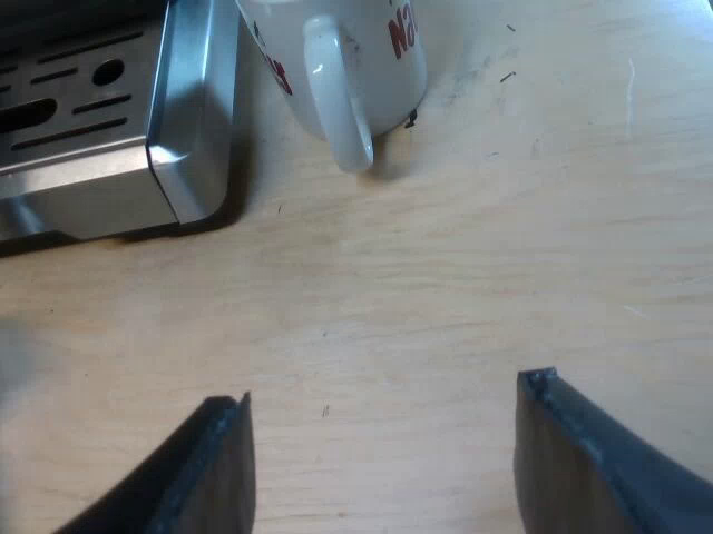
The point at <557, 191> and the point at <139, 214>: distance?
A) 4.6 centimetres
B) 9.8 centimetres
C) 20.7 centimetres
C
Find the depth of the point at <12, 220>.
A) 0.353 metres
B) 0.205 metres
A
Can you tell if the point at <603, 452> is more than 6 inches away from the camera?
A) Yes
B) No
B
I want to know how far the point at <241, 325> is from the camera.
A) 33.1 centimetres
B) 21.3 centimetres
A
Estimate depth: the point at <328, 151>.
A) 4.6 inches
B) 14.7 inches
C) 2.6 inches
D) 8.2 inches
B
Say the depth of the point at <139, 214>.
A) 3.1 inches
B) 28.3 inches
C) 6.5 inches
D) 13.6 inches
D
